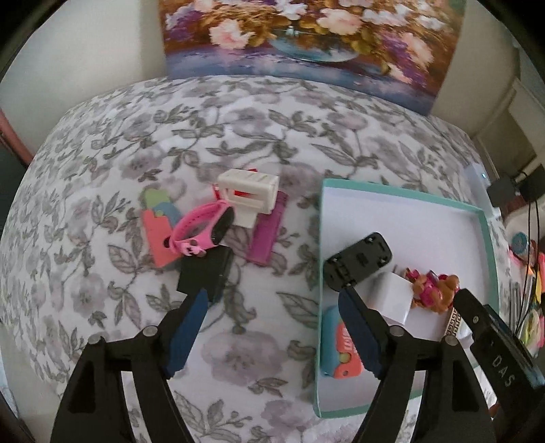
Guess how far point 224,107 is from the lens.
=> around 0.287 m
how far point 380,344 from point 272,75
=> around 0.449 m
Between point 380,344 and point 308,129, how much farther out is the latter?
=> around 0.206 m
